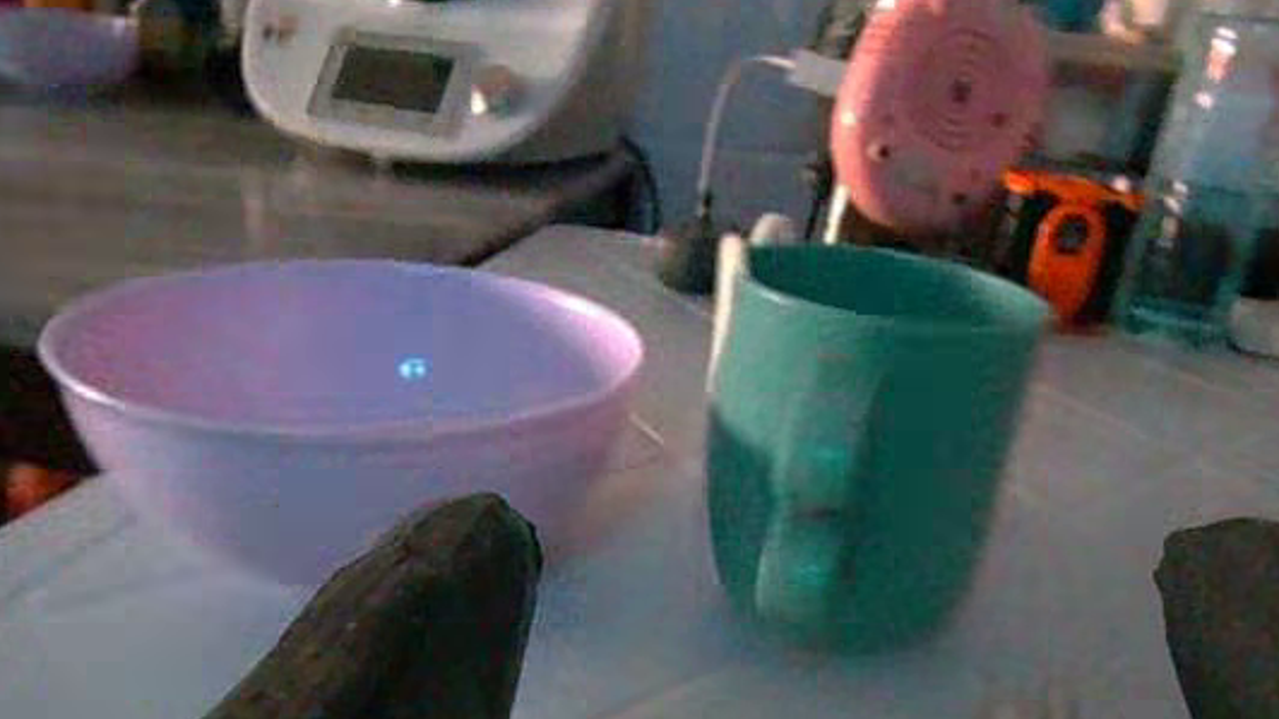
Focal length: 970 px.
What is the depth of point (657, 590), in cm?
27.5
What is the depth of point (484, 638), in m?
0.09
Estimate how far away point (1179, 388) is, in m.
0.52
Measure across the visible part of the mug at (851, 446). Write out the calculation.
Physical size ~ 7.6 cm
Opposite edges: (708, 406), (997, 488)
Size in the image = sqrt((997 - 708)**2 + (488 - 406)**2) = 300 px
